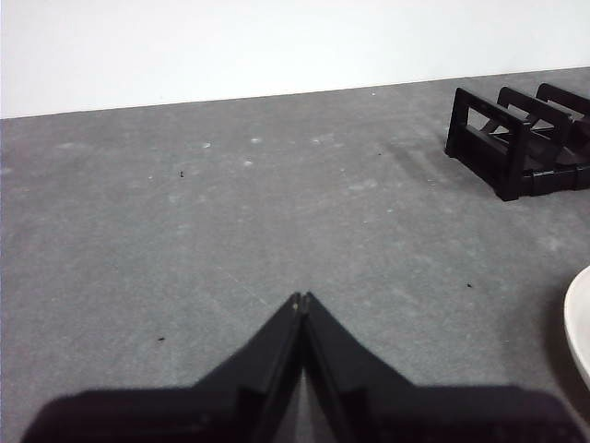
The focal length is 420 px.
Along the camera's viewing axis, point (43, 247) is 37.0 centimetres out.
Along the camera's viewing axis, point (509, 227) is 36.8 centimetres out.
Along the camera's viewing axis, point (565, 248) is 34.1 centimetres out.
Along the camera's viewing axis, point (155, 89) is 69.8 centimetres out.
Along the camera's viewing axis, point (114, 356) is 26.6 centimetres out.
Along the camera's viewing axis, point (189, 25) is 65.7 centimetres out.
